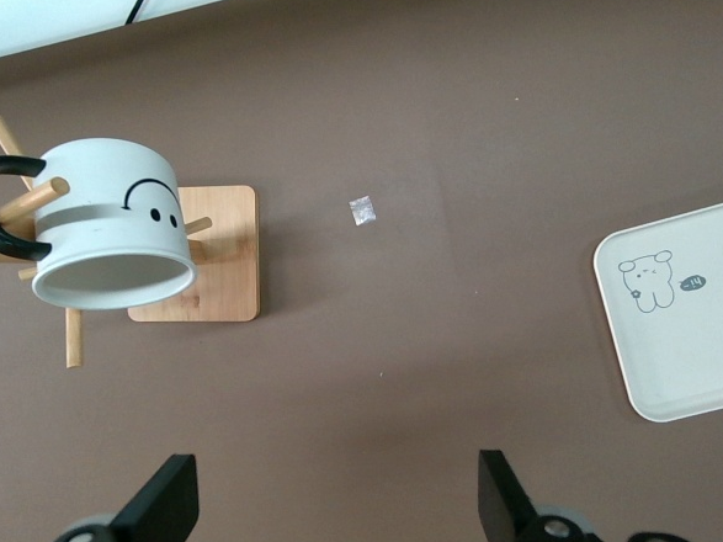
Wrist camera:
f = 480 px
Do I correct left or right to get aligned with the cup at (106,235)?
Answer:
left
Give the vertical distance between the gripper's pointing direction and the cup at (106,235) in the hand-mounted camera view.
Answer:
up: 7.9 centimetres
How far should I advance the hand so its fingertips are level with the cup at (106,235)?
Answer:
11.8 centimetres
